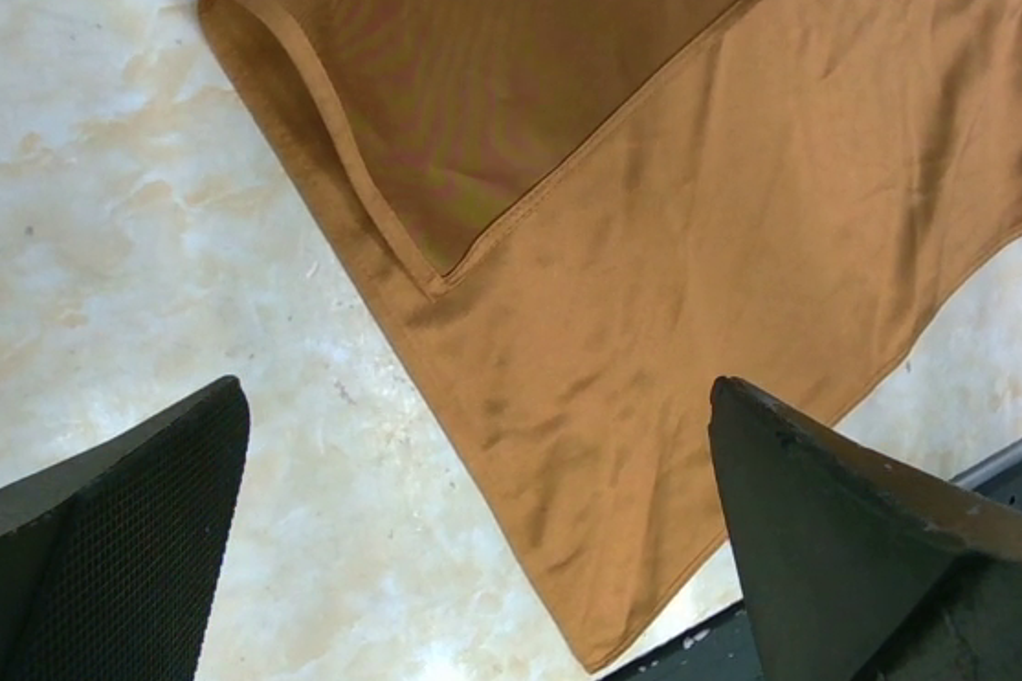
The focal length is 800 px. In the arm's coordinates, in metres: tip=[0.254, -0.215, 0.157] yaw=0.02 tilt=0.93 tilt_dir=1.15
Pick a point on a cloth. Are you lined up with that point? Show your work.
Cloth: pixel (641, 85)
Where the gripper would land if lowered vertically: (271, 330)
Error right in the picture ≈ 0.159 m
Error up in the picture ≈ 0.099 m
Picture right, in the arm's axes = (cos(yaw), sin(yaw)) = (cos(0.02), sin(0.02)) = (1.000, 0.020)
Picture up, in the arm's axes = (-sin(yaw), cos(yaw)) = (-0.020, 1.000)
Move = error right * picture right + error up * picture up = 0.159 * (1.000, 0.020) + 0.099 * (-0.020, 1.000) = (0.157, 0.102) m
Goal = tip + move = (0.254, -0.215) + (0.157, 0.102) = (0.411, -0.113) m
Length of the move = sqrt(0.157^2 + 0.102^2) = 0.187 m
Lined up (within 0.02 m)? 0.187 >= 0.02, so no
